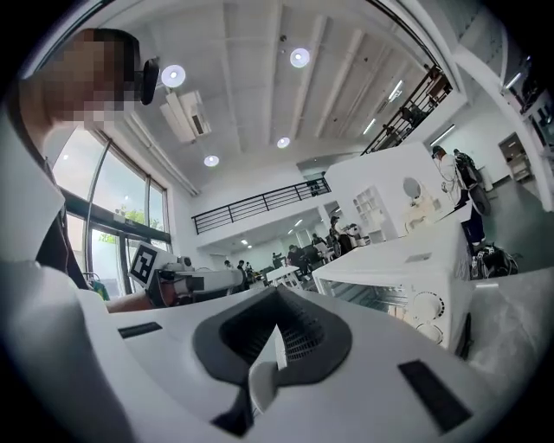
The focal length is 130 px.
Report the depth difference of pixel (334,172) with respect to pixel (392,246). No need to be exact. Answer in a sentence.
Answer:
Behind pixel (392,246), at a greater camera distance, sits pixel (334,172), by 15 ft.
distance from camera to pixel (176,160)? No need to be exact. Answer in a sentence.
Answer:
Relative to the camera, pixel (176,160) sits at a depth of 13 ft.
How far do you reckon pixel (369,193) is from pixel (237,169)? No need to be exact. Answer in a sentence.
Answer:
Between pixel (369,193) and pixel (237,169), the distance is 17 ft.
Which is closer: pixel (264,240), pixel (372,306)? Answer in a sentence.
Answer:
In this photo, of pixel (264,240) and pixel (372,306), the one closer to the camera is pixel (372,306).
depth check: pixel (369,193) beyond pixel (237,169)? Return a boolean.
Answer:
False
